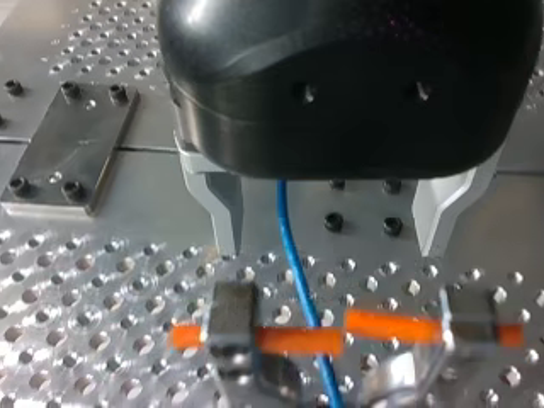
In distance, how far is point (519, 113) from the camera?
0.315 meters

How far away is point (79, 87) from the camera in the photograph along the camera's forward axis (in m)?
0.336

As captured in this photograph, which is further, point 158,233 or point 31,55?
point 31,55

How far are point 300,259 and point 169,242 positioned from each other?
6.8 cm

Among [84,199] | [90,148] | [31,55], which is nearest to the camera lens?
[84,199]

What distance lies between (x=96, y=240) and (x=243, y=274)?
0.080 m

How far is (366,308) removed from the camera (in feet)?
0.782

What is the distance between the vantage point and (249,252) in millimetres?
260

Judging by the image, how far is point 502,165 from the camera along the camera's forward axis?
0.289 meters

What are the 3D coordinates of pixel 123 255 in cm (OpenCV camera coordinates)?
(-7.5, 2.6, 26.3)

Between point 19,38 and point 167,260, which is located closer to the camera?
point 167,260

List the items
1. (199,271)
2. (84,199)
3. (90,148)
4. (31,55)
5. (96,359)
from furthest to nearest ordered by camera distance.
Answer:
(31,55) > (90,148) > (84,199) > (199,271) > (96,359)

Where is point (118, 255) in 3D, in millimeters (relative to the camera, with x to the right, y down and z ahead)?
(-77, 26, 263)

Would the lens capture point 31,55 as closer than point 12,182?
No

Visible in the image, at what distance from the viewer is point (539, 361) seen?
0.219 meters

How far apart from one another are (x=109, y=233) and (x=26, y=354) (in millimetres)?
69

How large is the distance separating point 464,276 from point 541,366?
0.051m

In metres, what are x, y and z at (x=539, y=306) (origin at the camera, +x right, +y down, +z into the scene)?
(0.124, 0.048, 0.235)

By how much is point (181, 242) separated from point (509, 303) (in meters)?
0.162

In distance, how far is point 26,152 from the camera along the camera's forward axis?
0.305m

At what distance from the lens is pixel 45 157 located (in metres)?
0.303

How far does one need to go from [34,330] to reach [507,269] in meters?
0.225

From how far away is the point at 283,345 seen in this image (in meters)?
0.060
